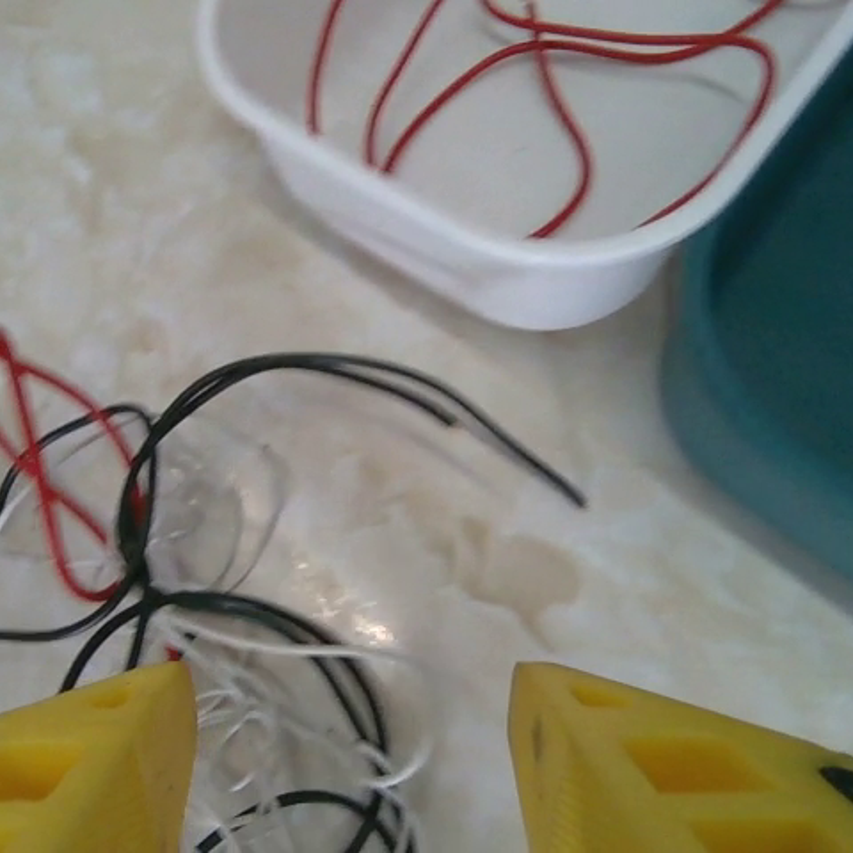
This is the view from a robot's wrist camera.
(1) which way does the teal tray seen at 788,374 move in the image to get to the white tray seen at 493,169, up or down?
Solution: up
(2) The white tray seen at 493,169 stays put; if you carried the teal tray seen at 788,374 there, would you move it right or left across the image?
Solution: left
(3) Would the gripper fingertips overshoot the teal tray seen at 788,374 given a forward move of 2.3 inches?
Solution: No.
